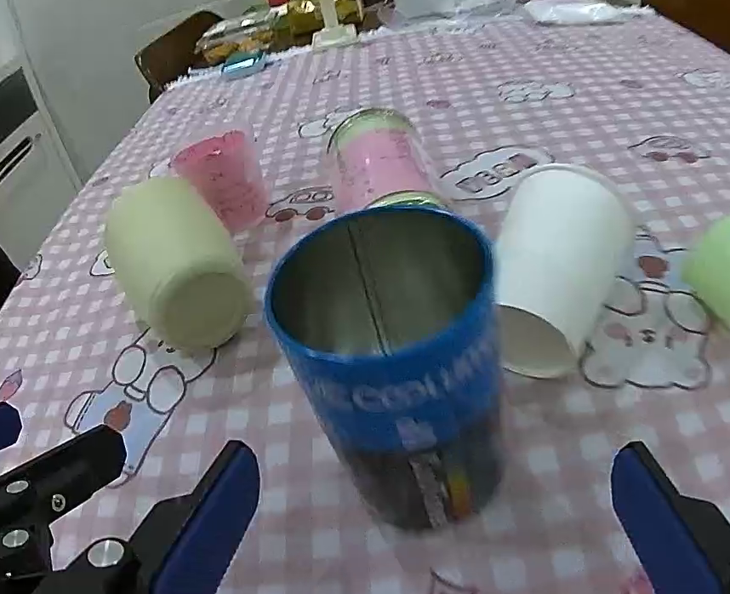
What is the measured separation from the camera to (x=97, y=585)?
2.66 inches

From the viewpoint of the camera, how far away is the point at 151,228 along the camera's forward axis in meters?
0.288

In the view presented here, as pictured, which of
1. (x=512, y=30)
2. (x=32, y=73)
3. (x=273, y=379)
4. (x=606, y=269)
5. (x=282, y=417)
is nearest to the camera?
(x=606, y=269)

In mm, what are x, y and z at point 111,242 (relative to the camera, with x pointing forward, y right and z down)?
(310, -164, -35)

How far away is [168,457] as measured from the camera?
0.838 feet

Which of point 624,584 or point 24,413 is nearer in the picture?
point 624,584

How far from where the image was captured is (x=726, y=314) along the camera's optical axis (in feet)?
0.713

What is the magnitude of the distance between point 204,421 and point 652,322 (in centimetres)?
24.6

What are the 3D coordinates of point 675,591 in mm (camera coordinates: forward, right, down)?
(71, 54, 53)

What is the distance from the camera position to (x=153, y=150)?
58.9cm

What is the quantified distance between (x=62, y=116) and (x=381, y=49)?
1187 millimetres

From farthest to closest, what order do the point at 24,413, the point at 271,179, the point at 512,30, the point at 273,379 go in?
1. the point at 512,30
2. the point at 271,179
3. the point at 24,413
4. the point at 273,379

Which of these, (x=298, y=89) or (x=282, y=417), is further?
(x=298, y=89)

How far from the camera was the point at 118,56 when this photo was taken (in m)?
1.253

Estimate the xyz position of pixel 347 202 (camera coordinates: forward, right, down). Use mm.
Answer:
(287, -10, -52)

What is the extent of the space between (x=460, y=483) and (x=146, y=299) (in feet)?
0.625

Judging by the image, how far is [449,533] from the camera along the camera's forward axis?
0.644ft

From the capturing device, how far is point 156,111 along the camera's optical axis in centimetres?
70.8

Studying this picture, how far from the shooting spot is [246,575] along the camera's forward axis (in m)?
0.199

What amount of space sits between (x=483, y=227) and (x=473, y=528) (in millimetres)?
205

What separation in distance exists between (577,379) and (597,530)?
3.10 inches

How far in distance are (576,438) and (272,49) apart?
2.743 ft

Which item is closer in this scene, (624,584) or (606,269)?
(624,584)
